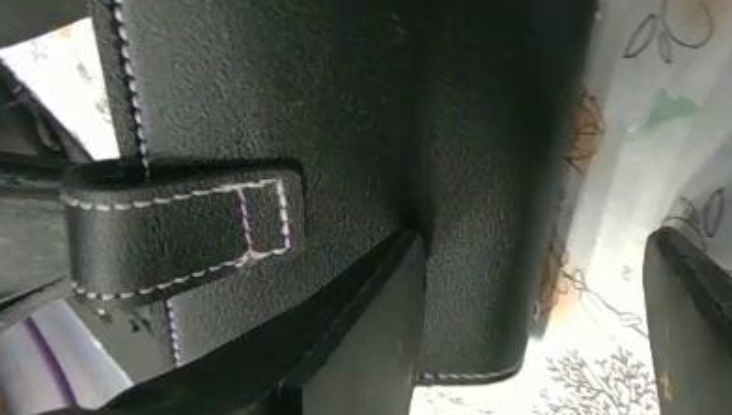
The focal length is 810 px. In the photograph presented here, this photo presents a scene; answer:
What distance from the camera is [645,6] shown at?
0.414ft

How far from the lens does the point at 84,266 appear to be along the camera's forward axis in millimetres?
141

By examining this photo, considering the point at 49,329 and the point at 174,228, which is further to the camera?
the point at 49,329

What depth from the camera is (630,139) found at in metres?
0.141

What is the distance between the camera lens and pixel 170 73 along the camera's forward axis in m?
0.137

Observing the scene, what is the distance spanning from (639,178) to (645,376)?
0.046m

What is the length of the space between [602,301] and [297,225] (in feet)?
0.208

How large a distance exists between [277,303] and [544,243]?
0.053 metres

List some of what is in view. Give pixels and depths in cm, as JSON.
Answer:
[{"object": "raised black cover", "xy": [355, 94], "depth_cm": 13.4}]

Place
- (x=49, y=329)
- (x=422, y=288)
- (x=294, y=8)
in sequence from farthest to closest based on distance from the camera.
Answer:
(x=49, y=329) > (x=422, y=288) > (x=294, y=8)

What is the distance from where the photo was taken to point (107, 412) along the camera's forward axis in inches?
2.95

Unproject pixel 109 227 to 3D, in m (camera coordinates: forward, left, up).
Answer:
(0.136, 0.039, -0.003)

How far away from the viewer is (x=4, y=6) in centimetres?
22.6

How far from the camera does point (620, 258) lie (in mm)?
154

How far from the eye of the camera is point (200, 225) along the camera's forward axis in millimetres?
142

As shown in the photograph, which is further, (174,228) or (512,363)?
(512,363)

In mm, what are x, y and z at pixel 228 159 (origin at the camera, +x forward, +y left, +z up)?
(146, 23, 8)

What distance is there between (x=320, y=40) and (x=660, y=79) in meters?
0.057
